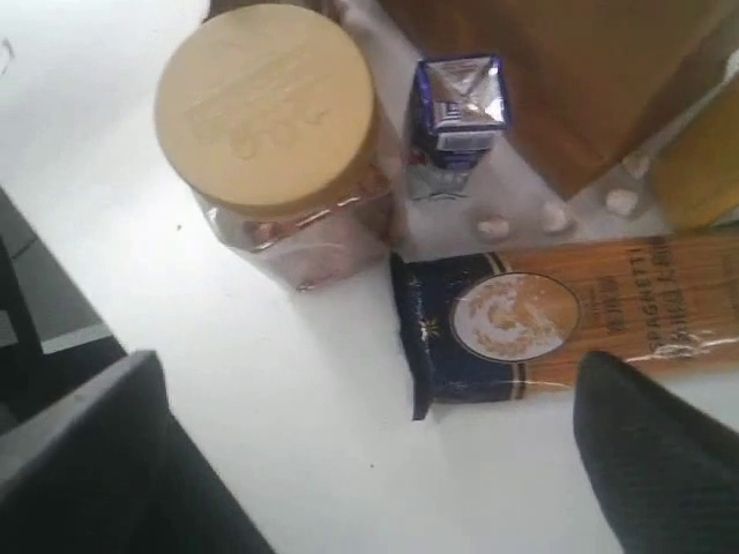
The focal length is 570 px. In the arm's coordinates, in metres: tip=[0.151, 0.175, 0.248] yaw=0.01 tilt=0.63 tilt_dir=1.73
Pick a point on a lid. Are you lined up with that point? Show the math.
Lid: pixel (266, 106)
Going straight down, the gripper lands at: (401, 404)
Offset right in the picture ≈ -0.049 m
Offset up in the picture ≈ 0.116 m
Picture right, in the arm's axes = (cos(yaw), sin(yaw)) = (cos(0.01), sin(0.01)) = (1.000, 0.010)
Picture up, in the arm's axes = (-sin(yaw), cos(yaw)) = (-0.010, 1.000)
Move = offset right × picture right + offset up × picture up = -0.049 × (1.000, 0.010) + 0.116 × (-0.010, 1.000) = (-0.050, 0.116) m
Goal = tip + move = (0.151, 0.175) + (-0.050, 0.116) = (0.101, 0.291) m
Distance to move = √((-0.050)² + 0.116²) = 0.126 m
Lined up (within 0.02 m)? 0.126 ≥ 0.02, so no
